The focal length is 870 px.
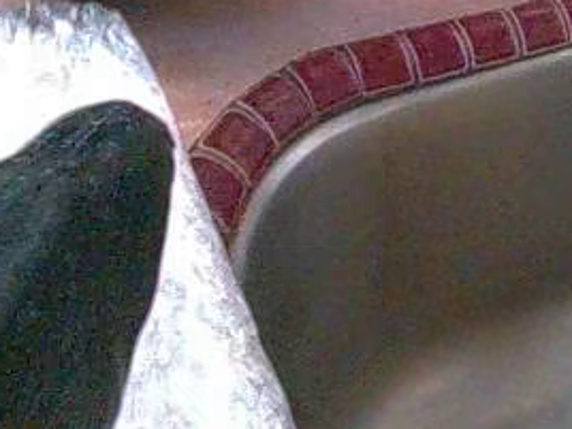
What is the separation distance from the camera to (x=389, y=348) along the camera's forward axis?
0.326m

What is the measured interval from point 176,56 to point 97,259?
19.4cm

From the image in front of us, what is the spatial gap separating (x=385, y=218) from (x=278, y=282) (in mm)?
50

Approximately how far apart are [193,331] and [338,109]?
0.123 metres

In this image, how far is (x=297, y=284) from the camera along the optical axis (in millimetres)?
268

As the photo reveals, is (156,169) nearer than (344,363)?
Yes

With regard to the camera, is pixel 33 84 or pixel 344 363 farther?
pixel 344 363

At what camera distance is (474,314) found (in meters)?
0.336

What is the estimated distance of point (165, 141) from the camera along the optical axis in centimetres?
9.7

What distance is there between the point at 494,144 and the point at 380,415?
0.368 feet

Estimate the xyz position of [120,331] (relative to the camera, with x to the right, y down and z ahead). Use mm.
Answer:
(-16, 11, 87)

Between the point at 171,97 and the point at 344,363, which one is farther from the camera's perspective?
the point at 344,363

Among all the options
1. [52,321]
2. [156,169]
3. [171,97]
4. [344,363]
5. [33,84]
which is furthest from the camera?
[344,363]

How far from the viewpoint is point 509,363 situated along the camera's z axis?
0.343 m

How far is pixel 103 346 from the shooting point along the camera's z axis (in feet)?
0.271

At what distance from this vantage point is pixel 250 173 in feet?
0.777

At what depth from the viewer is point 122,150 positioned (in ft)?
0.286

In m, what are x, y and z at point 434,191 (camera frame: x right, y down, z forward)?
(0.050, -0.008, 0.289)

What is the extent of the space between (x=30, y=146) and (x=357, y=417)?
0.257 m

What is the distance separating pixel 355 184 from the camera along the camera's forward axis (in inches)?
10.67

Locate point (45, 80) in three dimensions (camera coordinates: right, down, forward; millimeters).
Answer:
(-58, -33, 215)

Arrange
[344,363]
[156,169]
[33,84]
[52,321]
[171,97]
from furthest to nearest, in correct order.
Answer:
[344,363] > [171,97] > [33,84] > [156,169] > [52,321]

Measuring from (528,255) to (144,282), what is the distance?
25.6 cm
